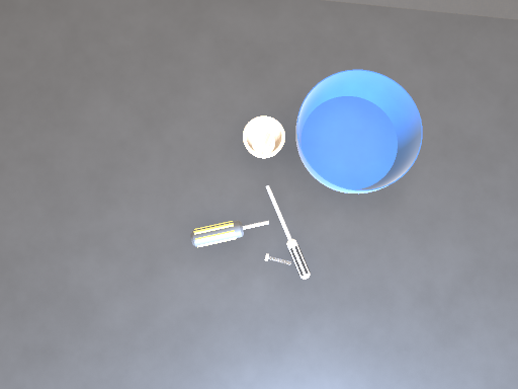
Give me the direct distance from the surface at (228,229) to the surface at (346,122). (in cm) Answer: 20.4 cm.
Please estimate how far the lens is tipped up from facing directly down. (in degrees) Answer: 9 deg.
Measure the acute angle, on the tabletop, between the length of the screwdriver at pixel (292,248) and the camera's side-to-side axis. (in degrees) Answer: 67 deg.
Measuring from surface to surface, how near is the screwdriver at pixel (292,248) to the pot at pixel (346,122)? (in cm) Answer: 5.0 cm.
